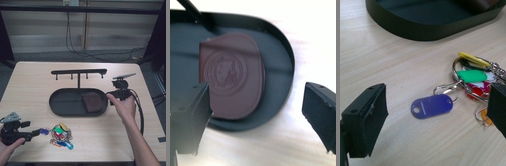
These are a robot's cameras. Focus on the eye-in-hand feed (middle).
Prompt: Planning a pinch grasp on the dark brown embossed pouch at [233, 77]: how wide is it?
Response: 8.4 cm

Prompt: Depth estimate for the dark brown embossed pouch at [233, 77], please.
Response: 18.3 cm

